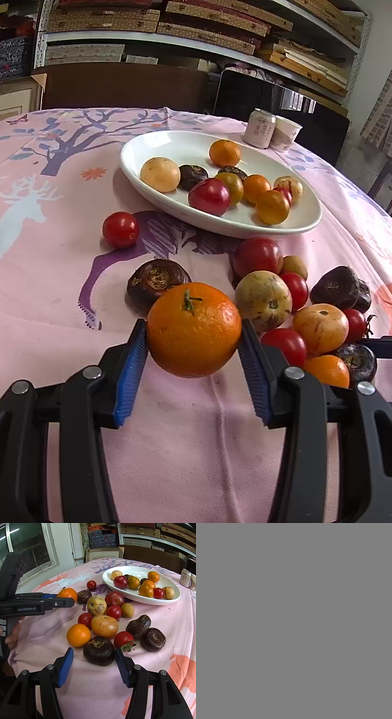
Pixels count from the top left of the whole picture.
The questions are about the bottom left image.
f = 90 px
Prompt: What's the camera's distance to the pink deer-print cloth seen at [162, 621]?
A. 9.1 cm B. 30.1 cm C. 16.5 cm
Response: C. 16.5 cm

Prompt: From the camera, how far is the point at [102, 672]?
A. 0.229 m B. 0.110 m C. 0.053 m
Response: B. 0.110 m

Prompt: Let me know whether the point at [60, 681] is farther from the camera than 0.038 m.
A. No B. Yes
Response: B. Yes

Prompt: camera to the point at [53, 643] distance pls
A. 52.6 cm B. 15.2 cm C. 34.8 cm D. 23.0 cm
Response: B. 15.2 cm

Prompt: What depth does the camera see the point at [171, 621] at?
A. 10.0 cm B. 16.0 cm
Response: B. 16.0 cm

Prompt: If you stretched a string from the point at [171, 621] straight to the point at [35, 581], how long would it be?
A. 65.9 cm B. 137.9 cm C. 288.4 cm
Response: B. 137.9 cm

